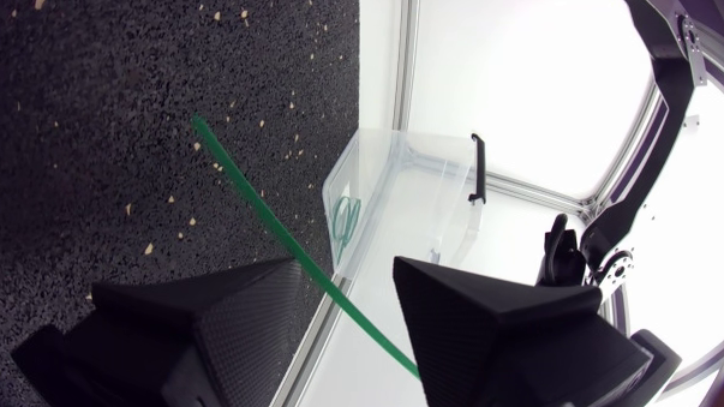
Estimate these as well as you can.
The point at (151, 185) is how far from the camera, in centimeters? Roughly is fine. The point at (151, 185) sits about 10 centimeters away.
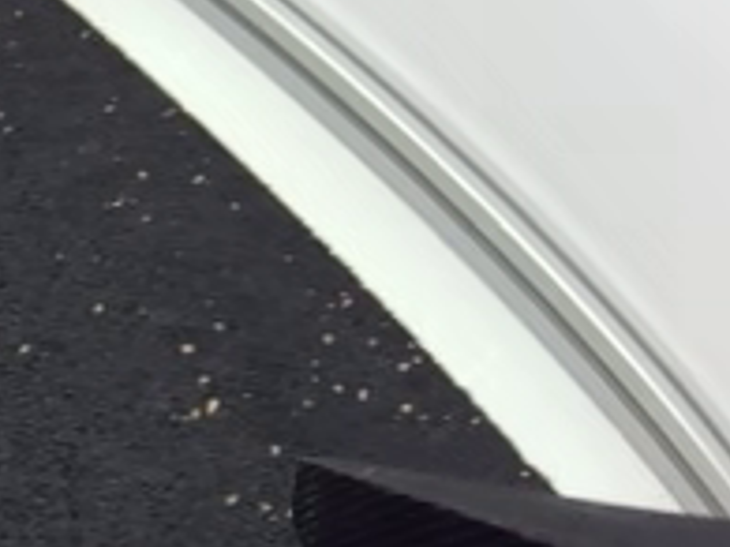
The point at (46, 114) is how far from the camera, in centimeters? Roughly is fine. The point at (46, 114) sits about 40 centimeters away.
